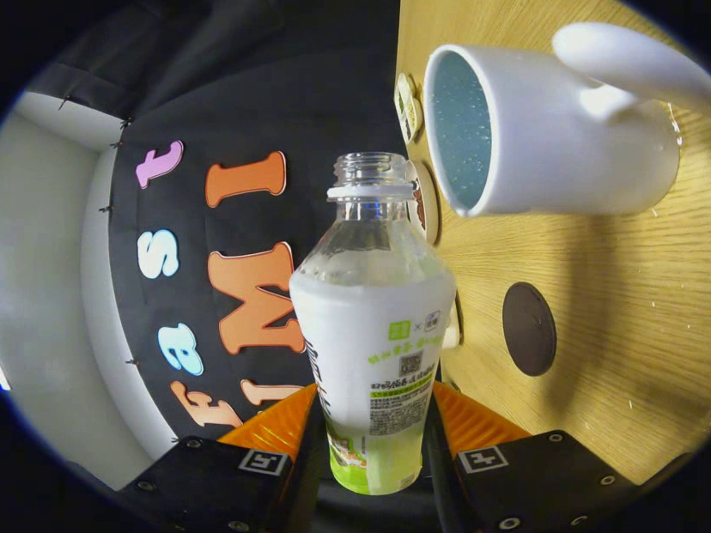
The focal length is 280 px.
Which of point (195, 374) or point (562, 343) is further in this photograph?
point (195, 374)

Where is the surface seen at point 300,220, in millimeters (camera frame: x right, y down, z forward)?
(-158, -150, 779)

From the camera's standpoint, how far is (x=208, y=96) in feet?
2.75

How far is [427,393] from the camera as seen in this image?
10.1 centimetres

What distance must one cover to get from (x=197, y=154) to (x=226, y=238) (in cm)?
40.9

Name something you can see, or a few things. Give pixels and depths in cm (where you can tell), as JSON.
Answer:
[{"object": "white mug", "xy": [548, 142]}, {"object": "juice bottle", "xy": [374, 322], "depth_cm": 7.8}, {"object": "dark round coaster", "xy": [530, 328]}, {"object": "wooden table", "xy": [635, 305]}]

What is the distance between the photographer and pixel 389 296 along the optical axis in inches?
3.00

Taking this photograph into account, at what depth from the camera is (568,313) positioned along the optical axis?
161mm

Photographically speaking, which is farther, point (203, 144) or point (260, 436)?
point (203, 144)

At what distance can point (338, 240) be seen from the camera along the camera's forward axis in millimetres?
90

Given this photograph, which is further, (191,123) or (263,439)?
(191,123)

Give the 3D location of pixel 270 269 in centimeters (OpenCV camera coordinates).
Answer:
(-24.3, 1.2, 78.3)

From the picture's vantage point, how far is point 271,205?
790 mm

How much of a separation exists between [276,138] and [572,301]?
2.977 ft

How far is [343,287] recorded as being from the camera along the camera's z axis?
0.259 ft

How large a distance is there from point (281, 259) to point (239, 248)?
0.15 metres

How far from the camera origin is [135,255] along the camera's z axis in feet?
2.93

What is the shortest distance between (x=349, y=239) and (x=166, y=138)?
4.195ft
